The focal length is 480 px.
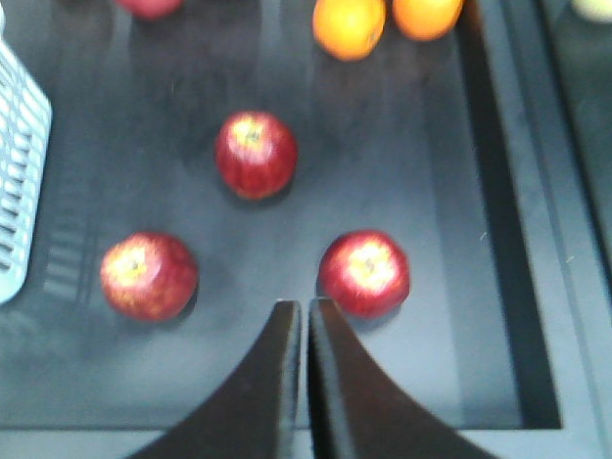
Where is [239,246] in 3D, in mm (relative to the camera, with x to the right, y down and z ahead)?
(-62, 16, 454)

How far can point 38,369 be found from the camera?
42.0 centimetres

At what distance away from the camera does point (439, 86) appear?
503 millimetres

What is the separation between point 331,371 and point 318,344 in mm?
11

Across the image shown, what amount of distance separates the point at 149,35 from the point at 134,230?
9.22 inches

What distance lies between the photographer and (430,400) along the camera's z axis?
403mm

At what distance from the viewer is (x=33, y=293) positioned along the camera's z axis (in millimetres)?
443

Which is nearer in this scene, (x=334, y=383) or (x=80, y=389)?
(x=334, y=383)

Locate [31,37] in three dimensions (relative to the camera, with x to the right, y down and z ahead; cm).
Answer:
(-31.0, -21.7, 54.8)

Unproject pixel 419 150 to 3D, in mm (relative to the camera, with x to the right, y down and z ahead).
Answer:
(113, -78, 479)

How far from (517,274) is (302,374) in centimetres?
34.3

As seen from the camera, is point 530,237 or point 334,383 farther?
point 530,237

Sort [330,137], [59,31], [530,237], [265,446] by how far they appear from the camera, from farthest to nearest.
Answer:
[59,31] > [330,137] > [530,237] > [265,446]

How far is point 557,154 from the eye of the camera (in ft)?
1.300

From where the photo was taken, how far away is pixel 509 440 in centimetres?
33.3

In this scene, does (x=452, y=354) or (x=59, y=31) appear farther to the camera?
(x=59, y=31)

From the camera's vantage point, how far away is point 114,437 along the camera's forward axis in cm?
35.0

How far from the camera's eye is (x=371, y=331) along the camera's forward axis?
42.3 centimetres

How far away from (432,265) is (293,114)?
0.208 metres

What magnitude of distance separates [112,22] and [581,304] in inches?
21.51

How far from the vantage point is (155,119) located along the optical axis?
504 mm

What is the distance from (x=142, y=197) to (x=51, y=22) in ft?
0.846

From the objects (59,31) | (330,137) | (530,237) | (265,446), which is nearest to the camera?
(265,446)
